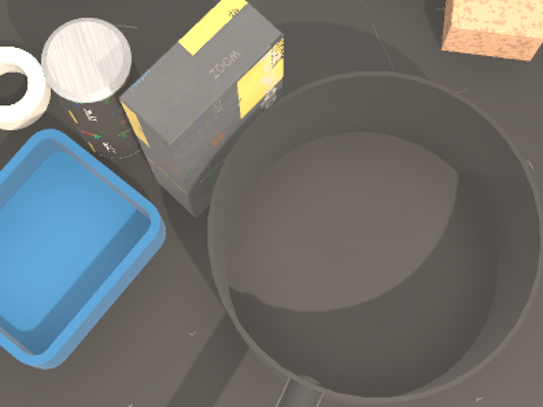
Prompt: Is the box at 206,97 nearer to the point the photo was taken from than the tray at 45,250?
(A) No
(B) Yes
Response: B

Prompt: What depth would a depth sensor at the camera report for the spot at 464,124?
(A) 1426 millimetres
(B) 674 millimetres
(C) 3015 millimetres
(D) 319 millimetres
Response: B

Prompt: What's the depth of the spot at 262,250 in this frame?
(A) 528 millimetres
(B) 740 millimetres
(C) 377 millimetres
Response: B

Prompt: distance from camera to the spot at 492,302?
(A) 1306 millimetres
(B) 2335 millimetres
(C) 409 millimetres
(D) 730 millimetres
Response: D

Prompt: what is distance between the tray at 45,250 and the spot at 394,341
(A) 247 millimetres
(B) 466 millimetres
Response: A

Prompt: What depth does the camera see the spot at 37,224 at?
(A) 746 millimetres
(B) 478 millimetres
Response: A

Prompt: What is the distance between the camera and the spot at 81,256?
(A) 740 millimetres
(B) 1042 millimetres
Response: A

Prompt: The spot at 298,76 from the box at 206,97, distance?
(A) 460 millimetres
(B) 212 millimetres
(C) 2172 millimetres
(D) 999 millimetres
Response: B

